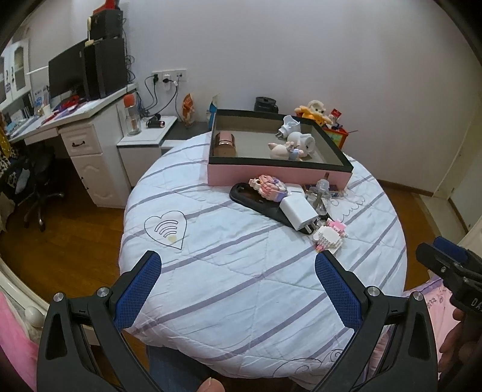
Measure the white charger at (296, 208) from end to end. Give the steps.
True size ≈ 5.4 cm
Endpoints: (288, 195), (307, 225)
Apparent size = √((307 − 288)² + (225 − 195)²) = 36 px
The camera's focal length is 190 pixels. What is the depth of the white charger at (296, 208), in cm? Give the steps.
Distance = focal length × true size ÷ apparent size = 190 × 5.4 ÷ 36 = 28.5 cm
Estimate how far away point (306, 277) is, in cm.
21.8
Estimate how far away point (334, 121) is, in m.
1.107
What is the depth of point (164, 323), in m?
0.170
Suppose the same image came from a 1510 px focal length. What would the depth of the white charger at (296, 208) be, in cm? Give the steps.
Distance = focal length × true size ÷ apparent size = 1510 × 5.4 ÷ 36 = 226.5 cm
